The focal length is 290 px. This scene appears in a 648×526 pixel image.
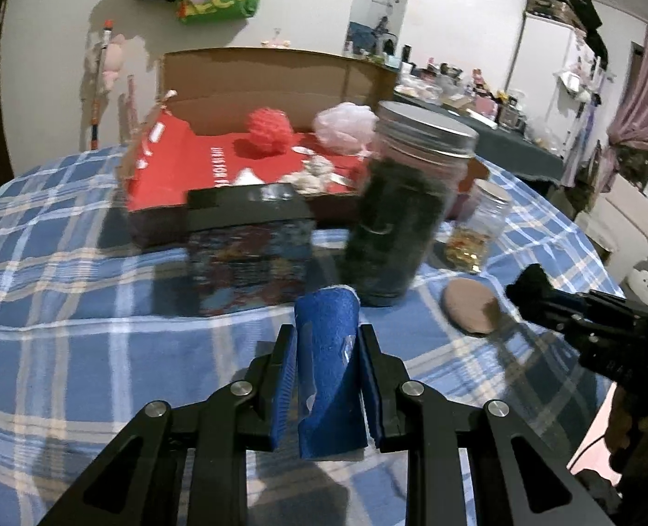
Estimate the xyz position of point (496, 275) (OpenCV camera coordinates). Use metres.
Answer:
(0.169, 0.012, 0.244)

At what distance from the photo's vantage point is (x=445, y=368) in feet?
0.540

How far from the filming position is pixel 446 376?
0.524 ft

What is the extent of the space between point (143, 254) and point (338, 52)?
4.436ft

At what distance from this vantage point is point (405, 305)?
20.0 cm

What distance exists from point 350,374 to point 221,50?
414 mm

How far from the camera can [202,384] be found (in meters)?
0.132

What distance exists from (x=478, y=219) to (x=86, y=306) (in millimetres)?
307

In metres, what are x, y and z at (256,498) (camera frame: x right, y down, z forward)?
(-0.031, 0.107, 0.094)

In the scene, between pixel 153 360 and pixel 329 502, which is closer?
pixel 329 502

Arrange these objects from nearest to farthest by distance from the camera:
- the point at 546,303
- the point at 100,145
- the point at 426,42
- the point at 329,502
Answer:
the point at 329,502
the point at 546,303
the point at 100,145
the point at 426,42

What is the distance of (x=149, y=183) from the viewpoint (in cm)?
21.0

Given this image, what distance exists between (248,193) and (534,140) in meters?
1.754

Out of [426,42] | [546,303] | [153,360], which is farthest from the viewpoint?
[426,42]

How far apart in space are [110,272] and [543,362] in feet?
1.138

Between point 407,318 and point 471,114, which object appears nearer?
point 407,318

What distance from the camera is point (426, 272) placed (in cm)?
23.1

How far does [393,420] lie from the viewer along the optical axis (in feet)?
0.220

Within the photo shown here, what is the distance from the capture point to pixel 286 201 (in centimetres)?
15.2

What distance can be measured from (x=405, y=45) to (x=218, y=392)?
64.94 inches

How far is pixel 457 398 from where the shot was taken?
14.8cm

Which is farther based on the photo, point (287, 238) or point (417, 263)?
point (417, 263)

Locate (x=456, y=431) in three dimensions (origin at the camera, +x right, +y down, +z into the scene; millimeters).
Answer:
(35, 45, 61)
